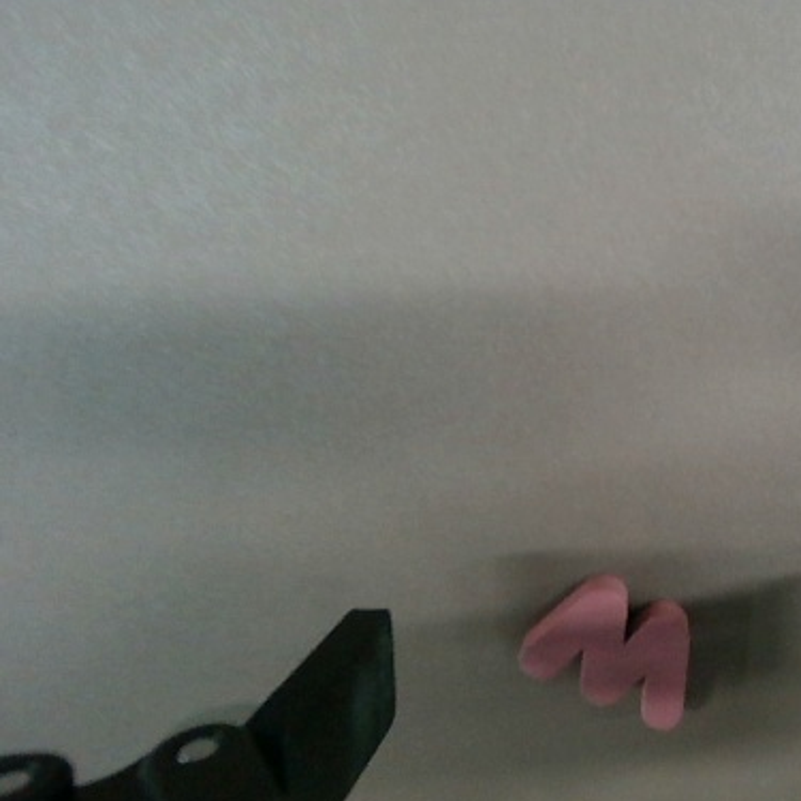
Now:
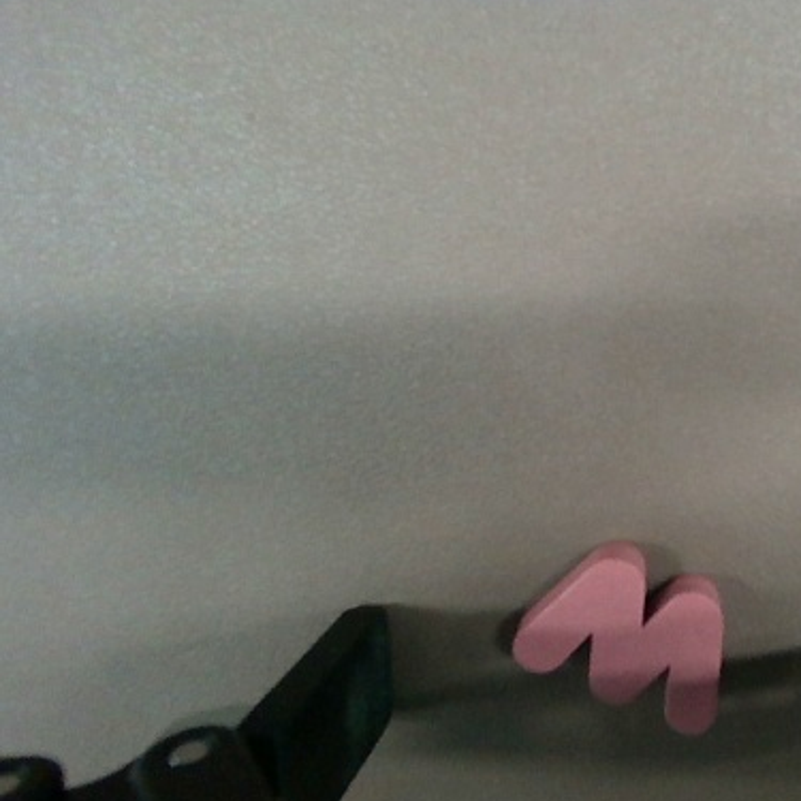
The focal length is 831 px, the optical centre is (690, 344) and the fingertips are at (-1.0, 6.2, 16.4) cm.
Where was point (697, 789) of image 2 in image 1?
[666, 771]
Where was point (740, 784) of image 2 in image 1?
[701, 768]
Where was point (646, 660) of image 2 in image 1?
[627, 670]
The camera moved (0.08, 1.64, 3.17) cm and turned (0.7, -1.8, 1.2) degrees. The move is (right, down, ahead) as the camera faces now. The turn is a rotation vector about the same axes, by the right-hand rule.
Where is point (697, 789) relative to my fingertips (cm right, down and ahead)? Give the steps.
Same point in image 1: (666, 771)
Lens distortion: small
Without the rotation = (666, 771) rotated by (-0.7, 1.8, -1.2) degrees = (701, 784)
Shift in y = 784 - 789 = -5 px, too small to triangulate
Depth: about 14.7 cm
Right of the camera = (x - centre x) * depth / focal length = (697 - 690) * 14.7 / 831 = 0.1 cm
Down from the camera = (y - centre y) * depth / focal length = (789 - 344) * 14.7 / 831 = 7.9 cm
From the fingertips = (right, down, depth) - fingertips = (0.1, 7.9, 14.7) - (-1.0, 6.2, 16.4) = (1.1, 1.7, -1.7) cm
Between the fingers? maybe
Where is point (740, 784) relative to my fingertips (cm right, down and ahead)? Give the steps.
Same point in image 1: (701, 768)
Lens distortion: small
Without the rotation = (701, 768) rotated by (-0.7, 1.8, -1.2) degrees = (736, 781)
Shift in x = 736 - 740 = -4 px, too small to triangulate
Depth: about 14.7 cm
Right of the camera = (x - centre x) * depth / focal length = (740 - 690) * 14.7 / 831 = 0.9 cm
Down from the camera = (y - centre y) * depth / focal length = (784 - 344) * 14.7 / 831 = 7.8 cm
From the fingertips = (right, down, depth) - fingertips = (0.9, 7.8, 14.7) - (-1.0, 6.2, 16.4) = (1.9, 1.6, -1.7) cm
Between the fingers? maybe
